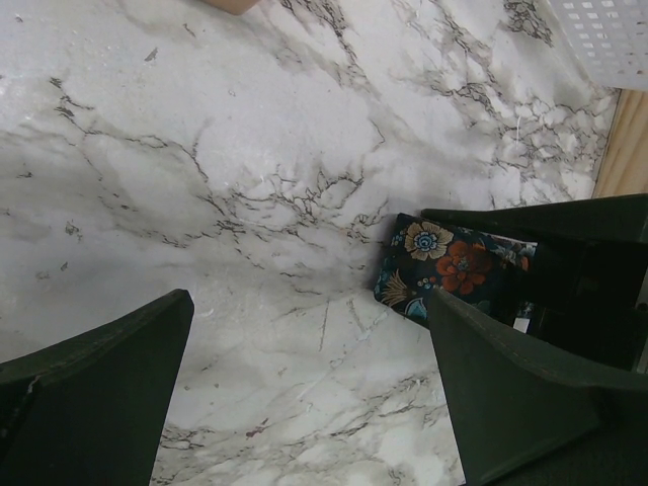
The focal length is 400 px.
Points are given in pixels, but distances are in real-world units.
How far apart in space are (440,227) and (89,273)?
0.548ft

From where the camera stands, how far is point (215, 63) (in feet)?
0.561

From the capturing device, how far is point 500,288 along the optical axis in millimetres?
220

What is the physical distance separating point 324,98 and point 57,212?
0.431 feet

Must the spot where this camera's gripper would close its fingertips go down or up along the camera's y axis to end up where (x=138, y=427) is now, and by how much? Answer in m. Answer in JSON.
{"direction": "down", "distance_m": 0.030}

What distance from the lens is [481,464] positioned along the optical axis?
0.101m

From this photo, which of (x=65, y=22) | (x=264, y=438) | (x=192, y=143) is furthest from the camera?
(x=264, y=438)

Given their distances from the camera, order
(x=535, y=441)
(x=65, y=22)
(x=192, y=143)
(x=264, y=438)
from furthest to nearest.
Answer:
1. (x=264, y=438)
2. (x=192, y=143)
3. (x=65, y=22)
4. (x=535, y=441)

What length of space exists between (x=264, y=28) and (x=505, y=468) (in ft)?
0.620

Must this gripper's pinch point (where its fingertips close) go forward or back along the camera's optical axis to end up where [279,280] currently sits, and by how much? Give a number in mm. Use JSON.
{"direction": "forward", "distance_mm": 59}

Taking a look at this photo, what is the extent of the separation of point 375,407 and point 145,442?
18.5 centimetres

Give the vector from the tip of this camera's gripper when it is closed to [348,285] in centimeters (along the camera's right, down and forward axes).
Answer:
(1.9, 0.3, 8.7)

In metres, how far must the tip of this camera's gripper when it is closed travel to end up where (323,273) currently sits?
0.075

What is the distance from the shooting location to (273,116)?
19.1 centimetres

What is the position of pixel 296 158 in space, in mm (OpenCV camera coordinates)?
(-16, -45, 201)

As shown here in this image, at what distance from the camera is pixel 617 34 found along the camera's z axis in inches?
10.83

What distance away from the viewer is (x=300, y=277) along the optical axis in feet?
0.707

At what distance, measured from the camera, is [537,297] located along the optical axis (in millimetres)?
218

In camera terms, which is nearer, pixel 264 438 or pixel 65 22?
pixel 65 22

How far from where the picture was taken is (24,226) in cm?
14.3

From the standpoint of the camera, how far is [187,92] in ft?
0.548

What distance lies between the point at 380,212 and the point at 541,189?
18.5cm

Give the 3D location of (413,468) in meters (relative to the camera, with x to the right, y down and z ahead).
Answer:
(0.067, 0.171, 0.305)

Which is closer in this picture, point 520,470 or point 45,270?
point 520,470

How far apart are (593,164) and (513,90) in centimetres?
15.8

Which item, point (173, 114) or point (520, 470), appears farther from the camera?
point (173, 114)

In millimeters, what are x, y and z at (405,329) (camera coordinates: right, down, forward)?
(53, 56, 272)
